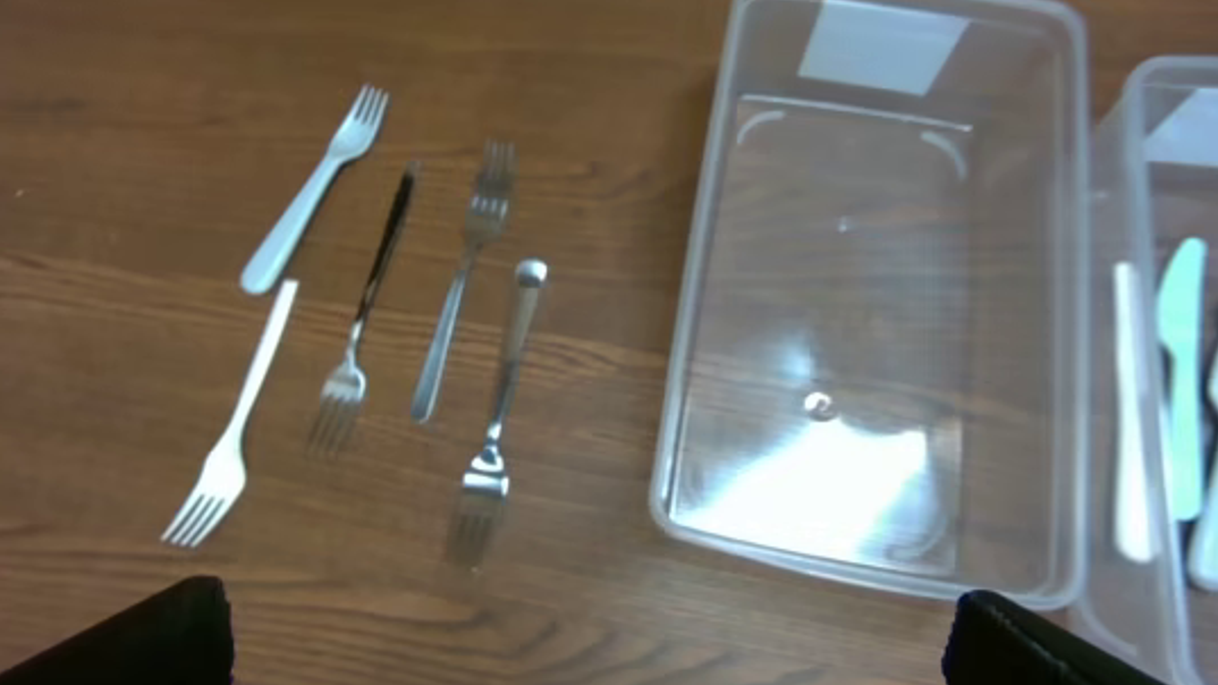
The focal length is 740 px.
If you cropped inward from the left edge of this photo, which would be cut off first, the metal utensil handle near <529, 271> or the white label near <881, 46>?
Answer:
the metal utensil handle
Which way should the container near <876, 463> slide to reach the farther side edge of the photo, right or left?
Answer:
left
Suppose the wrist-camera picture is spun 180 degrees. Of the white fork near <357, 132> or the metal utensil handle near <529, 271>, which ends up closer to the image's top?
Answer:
the metal utensil handle
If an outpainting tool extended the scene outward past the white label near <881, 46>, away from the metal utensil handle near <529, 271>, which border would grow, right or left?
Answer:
right
